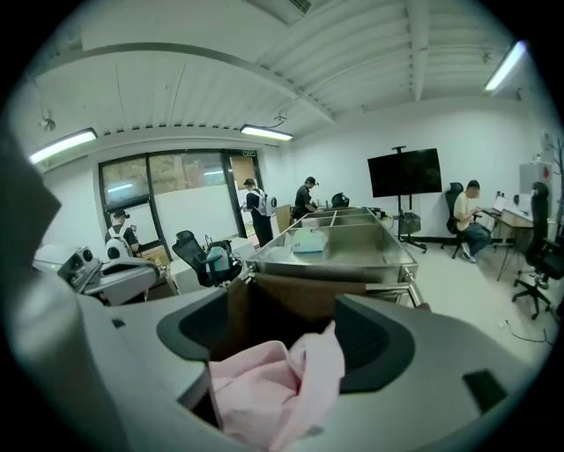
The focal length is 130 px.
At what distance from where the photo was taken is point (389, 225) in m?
1.71

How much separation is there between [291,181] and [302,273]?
3730 mm

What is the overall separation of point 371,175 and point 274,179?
2352 millimetres

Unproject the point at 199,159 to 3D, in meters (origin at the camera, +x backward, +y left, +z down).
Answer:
(-2.539, 1.814, -1.457)

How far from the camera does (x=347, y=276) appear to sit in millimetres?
280

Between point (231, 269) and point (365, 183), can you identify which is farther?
point (365, 183)

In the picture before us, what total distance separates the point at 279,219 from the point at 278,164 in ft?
5.14

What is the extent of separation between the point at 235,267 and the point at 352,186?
2.83m

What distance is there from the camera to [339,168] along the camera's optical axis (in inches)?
110.54

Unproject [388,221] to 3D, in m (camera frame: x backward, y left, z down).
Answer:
(-1.731, -1.651, -0.054)

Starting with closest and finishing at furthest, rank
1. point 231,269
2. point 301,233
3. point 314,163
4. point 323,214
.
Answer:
point 301,233 < point 323,214 < point 231,269 < point 314,163

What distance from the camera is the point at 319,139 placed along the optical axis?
2.88 m

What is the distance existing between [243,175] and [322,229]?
3.18 metres

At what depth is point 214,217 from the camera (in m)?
2.89

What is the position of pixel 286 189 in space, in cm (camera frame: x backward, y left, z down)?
(-381.6, -17.3, -102.9)

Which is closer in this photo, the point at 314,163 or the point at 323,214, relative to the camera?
the point at 323,214

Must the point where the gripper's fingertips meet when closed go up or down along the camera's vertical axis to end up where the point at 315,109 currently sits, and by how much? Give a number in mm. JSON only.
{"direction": "up", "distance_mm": 2123}

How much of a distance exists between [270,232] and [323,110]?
277.8 cm

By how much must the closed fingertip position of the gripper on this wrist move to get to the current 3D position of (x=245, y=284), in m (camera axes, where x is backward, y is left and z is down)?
(-0.262, 0.098, 0.125)

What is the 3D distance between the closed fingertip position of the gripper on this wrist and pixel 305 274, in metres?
0.25

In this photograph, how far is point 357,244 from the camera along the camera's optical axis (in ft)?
1.71

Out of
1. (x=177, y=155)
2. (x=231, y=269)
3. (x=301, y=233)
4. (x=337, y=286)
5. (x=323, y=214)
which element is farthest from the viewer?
(x=177, y=155)

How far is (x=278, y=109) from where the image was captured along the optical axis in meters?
2.07

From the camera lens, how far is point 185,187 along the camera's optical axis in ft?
7.94

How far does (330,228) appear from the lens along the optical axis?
585 mm

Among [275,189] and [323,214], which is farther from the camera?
[275,189]

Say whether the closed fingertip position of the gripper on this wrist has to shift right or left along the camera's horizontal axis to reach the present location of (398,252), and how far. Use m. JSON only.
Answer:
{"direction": "right", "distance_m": 0.325}
